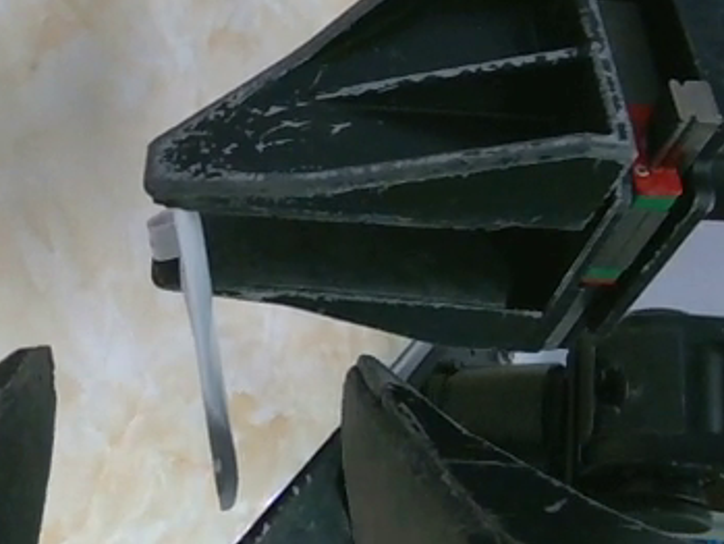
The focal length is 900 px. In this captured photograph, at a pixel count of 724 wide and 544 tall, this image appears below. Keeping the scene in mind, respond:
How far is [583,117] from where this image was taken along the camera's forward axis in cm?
16.1

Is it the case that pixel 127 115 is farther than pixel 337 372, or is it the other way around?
pixel 337 372

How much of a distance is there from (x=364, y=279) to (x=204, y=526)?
0.169 metres

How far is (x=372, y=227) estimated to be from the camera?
0.190 metres

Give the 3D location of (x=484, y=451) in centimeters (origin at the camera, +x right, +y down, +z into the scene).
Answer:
(1.3, 2.0, 10.6)

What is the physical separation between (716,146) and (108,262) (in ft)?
0.620

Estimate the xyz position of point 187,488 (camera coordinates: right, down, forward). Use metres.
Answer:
(-0.062, 0.076, 0.310)

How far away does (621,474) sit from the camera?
391mm

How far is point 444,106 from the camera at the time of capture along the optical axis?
170 mm

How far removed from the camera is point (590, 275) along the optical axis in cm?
18.4

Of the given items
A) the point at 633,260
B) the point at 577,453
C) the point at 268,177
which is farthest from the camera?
the point at 577,453

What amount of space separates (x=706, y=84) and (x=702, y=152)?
0.011 meters

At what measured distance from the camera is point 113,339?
284mm

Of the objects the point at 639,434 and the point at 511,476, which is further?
the point at 639,434

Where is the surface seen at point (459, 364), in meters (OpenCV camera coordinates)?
(0.046, 0.047, 0.473)

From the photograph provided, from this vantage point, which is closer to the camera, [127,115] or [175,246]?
[175,246]

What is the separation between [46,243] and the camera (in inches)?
10.35

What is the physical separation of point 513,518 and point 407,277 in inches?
4.14

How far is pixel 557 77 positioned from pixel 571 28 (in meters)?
0.010

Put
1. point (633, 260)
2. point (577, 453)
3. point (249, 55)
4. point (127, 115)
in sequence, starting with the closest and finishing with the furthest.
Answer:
point (633, 260) → point (127, 115) → point (249, 55) → point (577, 453)

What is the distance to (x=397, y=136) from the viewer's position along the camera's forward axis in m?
0.166

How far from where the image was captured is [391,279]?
0.187 meters

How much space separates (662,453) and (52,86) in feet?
0.891
